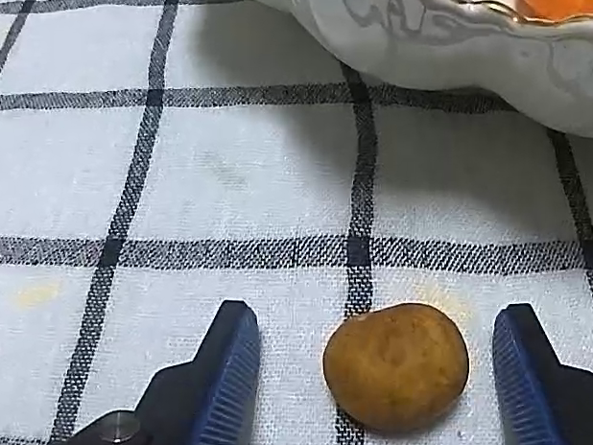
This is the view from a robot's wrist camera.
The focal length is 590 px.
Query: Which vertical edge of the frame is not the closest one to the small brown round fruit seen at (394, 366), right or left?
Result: Left
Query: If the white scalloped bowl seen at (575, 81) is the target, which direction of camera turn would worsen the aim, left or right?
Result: Left
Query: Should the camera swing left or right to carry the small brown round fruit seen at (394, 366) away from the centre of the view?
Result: Left
